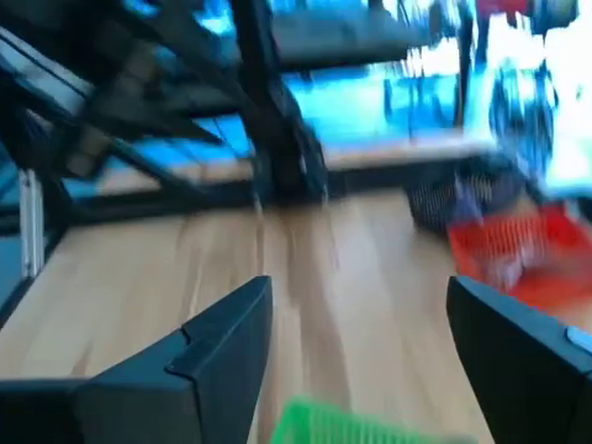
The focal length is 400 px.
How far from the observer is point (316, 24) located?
0.981 metres

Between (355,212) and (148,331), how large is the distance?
1.071 feet

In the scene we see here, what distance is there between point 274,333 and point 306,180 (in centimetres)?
27.3

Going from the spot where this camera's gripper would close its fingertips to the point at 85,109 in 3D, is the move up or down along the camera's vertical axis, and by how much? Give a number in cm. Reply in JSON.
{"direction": "up", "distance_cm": 9.0}

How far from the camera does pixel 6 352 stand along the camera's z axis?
18.57 inches

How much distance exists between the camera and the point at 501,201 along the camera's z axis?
1.699ft

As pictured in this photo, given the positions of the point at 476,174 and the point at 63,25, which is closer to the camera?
the point at 63,25

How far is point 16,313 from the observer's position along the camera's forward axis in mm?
520

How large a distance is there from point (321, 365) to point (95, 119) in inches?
11.70

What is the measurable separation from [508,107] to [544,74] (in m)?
0.894

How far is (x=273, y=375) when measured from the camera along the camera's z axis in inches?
15.88

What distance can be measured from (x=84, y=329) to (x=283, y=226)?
0.283 m

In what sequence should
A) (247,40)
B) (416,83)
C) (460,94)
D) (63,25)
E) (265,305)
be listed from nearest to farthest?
(265,305) → (63,25) → (247,40) → (460,94) → (416,83)

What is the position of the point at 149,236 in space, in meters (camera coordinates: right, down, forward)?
(-0.219, 0.021, 0.621)

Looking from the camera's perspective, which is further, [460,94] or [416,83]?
[416,83]

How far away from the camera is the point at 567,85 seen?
10.073 ft

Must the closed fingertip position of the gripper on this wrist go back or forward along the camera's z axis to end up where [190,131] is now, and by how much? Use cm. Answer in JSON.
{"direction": "forward", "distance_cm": 16.2}

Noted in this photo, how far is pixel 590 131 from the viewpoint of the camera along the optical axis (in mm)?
2498

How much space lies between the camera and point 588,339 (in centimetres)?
6.5

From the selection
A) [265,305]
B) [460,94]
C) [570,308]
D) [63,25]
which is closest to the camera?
[265,305]

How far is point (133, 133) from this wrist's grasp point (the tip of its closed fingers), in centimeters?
22.9

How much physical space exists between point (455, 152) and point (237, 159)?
40.2 centimetres

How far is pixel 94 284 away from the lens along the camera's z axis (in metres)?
0.547

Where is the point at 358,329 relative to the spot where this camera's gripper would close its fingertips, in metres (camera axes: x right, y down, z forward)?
(0.050, 0.100, 0.326)

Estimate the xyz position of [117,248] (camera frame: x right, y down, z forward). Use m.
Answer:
(-0.260, 0.039, 0.607)

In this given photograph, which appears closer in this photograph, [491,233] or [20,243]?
[491,233]

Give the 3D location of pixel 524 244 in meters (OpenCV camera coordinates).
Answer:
(0.266, 0.026, 0.443)
